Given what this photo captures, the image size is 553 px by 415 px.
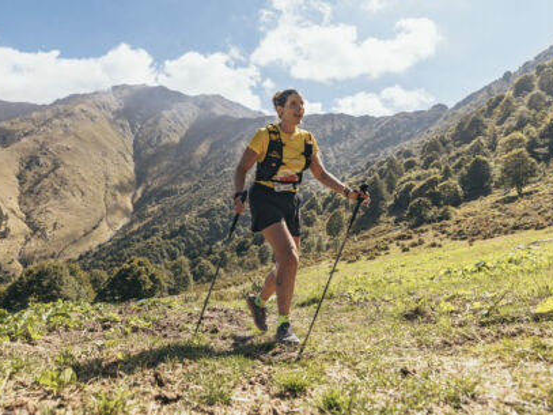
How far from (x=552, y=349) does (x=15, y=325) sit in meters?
6.85

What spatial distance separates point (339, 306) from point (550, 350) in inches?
228

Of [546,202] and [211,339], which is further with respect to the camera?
[546,202]

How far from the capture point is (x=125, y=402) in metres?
2.39

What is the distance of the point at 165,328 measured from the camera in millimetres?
6230

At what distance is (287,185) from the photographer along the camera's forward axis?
5.35 m

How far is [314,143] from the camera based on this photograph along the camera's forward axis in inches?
238

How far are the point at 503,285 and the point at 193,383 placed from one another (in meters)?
7.24

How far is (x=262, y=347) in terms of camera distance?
4970mm

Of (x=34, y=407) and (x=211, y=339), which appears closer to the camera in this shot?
(x=34, y=407)

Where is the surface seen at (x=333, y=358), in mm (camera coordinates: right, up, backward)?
(639, -1815, -4244)

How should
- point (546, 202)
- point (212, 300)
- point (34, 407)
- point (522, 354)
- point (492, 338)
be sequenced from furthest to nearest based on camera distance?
1. point (546, 202)
2. point (212, 300)
3. point (492, 338)
4. point (522, 354)
5. point (34, 407)

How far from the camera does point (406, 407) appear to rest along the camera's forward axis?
2.74m

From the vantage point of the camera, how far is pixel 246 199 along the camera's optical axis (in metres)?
5.25

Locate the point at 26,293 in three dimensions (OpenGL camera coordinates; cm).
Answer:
(-3793, -1305, -4519)

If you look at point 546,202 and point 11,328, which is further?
point 546,202

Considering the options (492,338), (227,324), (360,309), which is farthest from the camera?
(360,309)

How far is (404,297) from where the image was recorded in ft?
29.1

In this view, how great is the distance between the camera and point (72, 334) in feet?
17.7

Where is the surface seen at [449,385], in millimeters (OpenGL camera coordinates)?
(1333, -1424, -2990)

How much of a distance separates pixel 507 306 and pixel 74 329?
705 centimetres

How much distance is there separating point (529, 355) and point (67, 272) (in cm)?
5353

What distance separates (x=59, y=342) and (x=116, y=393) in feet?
10.4
